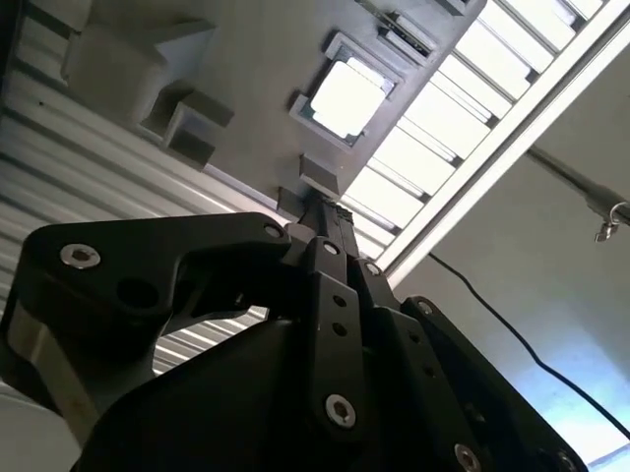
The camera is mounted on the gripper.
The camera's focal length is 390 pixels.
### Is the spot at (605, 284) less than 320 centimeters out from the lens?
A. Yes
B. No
A

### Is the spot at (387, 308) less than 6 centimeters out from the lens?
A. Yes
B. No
B

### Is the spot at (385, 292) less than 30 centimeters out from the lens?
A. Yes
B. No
A

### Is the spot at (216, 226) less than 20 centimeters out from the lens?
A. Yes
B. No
A

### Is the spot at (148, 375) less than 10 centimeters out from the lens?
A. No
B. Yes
B

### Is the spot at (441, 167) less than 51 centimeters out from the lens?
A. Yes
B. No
A

